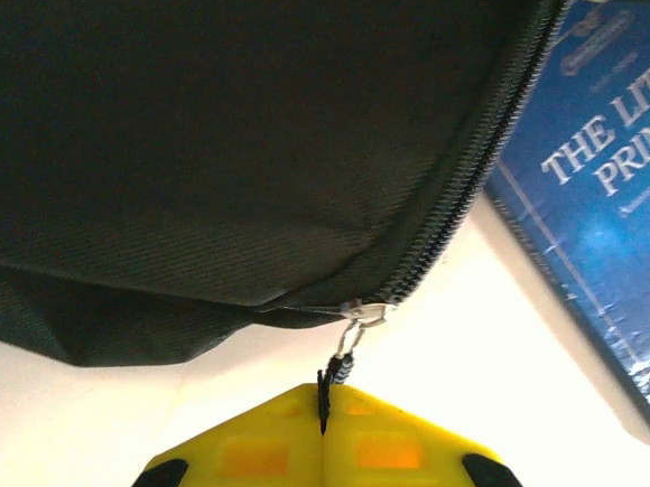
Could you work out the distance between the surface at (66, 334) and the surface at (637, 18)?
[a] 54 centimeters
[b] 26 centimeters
[b] 26 centimeters
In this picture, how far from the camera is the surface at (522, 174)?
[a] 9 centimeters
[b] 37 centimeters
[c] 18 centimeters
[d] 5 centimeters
[c] 18 centimeters
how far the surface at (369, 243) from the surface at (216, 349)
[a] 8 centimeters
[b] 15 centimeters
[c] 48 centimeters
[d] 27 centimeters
[a] 8 centimeters
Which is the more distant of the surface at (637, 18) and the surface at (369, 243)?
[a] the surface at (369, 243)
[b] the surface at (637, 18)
[b] the surface at (637, 18)
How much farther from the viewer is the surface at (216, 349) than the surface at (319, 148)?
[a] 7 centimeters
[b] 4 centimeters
[b] 4 centimeters
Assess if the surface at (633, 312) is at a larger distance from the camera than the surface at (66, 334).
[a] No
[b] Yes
[b] Yes
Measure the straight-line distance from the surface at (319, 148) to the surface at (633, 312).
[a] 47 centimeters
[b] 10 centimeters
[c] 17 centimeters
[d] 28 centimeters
[c] 17 centimeters
